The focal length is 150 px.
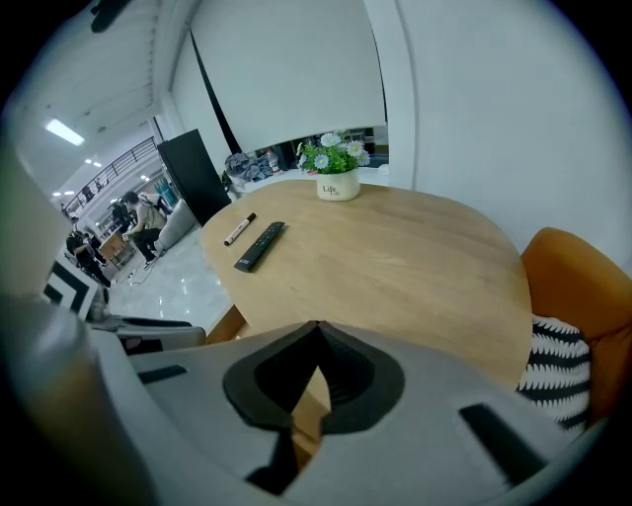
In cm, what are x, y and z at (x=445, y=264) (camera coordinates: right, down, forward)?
(20.4, 2.4, 19.6)

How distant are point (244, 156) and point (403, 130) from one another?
1.312 m

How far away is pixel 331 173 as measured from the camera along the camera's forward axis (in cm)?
37.1

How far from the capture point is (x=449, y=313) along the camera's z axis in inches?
5.71

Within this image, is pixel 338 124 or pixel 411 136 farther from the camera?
pixel 338 124

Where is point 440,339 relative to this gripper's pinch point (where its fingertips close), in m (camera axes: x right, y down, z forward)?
(0.149, 0.052, 0.022)

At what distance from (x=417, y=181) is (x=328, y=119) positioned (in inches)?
21.42

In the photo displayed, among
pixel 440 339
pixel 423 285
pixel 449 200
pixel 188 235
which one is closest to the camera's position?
pixel 440 339

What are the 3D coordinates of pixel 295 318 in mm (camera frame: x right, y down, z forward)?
(-31, 95, 193)

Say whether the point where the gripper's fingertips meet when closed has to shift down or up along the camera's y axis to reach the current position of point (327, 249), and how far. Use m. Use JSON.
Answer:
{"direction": "up", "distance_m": 0.053}

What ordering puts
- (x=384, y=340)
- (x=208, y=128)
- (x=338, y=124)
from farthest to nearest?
1. (x=208, y=128)
2. (x=338, y=124)
3. (x=384, y=340)

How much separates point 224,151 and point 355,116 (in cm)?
171.1

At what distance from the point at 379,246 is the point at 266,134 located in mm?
1308

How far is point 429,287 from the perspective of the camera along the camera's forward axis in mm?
180

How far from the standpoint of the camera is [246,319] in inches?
8.03

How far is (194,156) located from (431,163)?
170.4 cm

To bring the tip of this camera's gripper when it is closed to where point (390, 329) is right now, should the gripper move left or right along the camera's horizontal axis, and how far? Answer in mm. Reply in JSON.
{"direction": "right", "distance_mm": 93}

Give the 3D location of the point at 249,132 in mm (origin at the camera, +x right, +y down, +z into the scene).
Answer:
(-653, -1104, 1133)

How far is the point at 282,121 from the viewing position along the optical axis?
809 millimetres

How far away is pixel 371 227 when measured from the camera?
300 millimetres

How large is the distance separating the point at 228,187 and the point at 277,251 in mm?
1702

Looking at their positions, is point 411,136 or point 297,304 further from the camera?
point 411,136

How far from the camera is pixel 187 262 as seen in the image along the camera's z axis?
1242 millimetres

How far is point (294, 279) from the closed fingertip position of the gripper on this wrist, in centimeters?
14.2

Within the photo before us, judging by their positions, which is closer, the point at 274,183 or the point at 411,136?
the point at 411,136

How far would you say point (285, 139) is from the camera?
3.012 ft

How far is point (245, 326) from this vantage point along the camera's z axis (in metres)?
0.315
